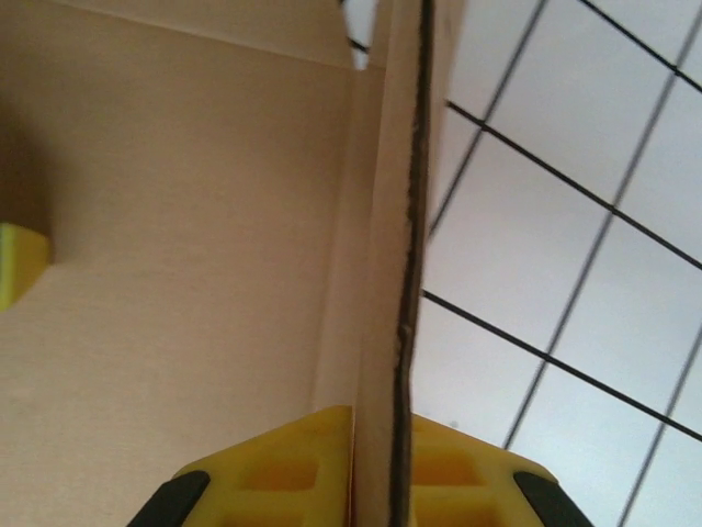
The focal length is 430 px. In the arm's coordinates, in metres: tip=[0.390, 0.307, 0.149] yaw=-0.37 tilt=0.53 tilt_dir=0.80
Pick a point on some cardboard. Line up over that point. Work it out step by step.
Cardboard: at (235, 176)
Where the gripper would land: (299, 341)
Error right in the picture ≈ -0.032 m
Error up in the picture ≈ 0.084 m
Picture right, in the arm's axes = (cos(yaw), sin(yaw)) = (cos(-0.37), sin(-0.37)) = (0.932, -0.362)
Picture up, in the arm's axes = (-sin(yaw), cos(yaw)) = (0.362, 0.932)
Move = error right × picture right + error up × picture up = -0.032 × (0.932, -0.362) + 0.084 × (0.362, 0.932) = (0.001, 0.090) m
New position = tip + move = (0.390, 0.307) + (0.001, 0.090) = (0.391, 0.397) m
Distance to move = √(0.001² + 0.090²) = 0.090 m
Lined up before the move (within 0.02 m)? 0.090 ≥ 0.02, so no
